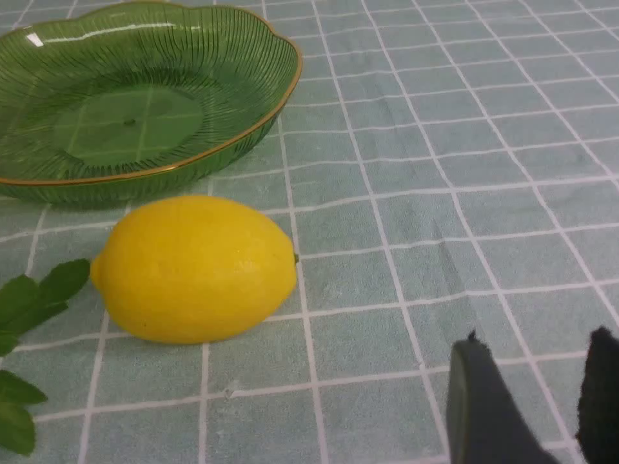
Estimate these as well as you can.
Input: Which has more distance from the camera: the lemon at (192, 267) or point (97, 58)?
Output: point (97, 58)
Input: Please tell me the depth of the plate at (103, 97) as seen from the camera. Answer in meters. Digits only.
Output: 0.448
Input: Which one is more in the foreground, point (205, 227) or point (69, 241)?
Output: point (205, 227)
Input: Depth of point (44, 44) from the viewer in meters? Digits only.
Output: 0.456
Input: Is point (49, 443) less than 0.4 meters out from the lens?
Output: Yes.
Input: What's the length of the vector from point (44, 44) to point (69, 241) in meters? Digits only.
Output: 0.210
